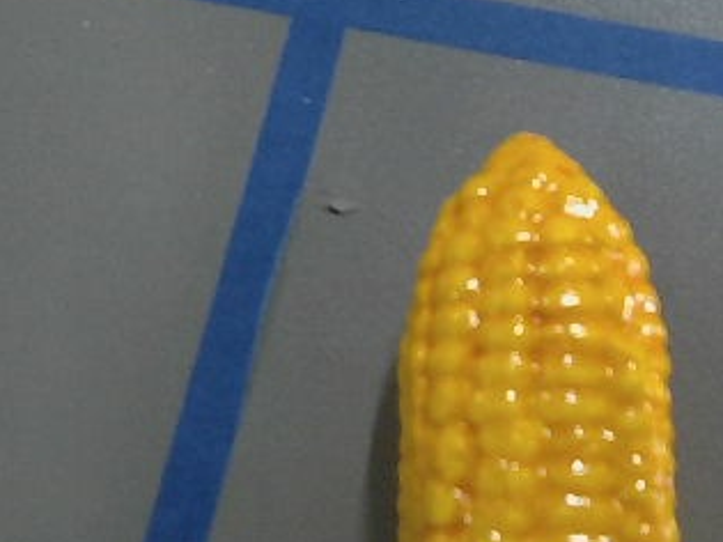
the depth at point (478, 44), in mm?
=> About 185 mm from the camera.
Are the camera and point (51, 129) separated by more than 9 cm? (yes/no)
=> Yes
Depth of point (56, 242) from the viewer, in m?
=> 0.185 m, roughly.
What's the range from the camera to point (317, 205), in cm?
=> The depth is 18.1 cm.
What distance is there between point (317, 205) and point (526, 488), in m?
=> Looks like 0.069 m.
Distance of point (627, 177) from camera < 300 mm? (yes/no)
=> Yes
